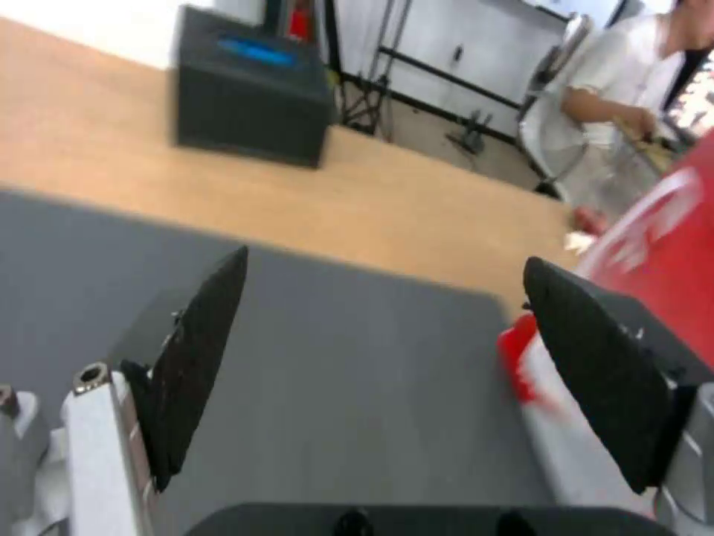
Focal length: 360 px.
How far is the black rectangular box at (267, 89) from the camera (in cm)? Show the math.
True size: about 19.3 cm
Opposite edges: (176, 74), (333, 100)
Size in pixels = sqrt((333 - 176)^2 + (100 - 74)^2) = 159 px
Distance = focal length * true size / size in pixels = 360 * 19.3 / 159 = 43.7 cm
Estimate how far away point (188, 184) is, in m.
0.440
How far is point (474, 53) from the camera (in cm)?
293.7
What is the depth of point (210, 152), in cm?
48.7
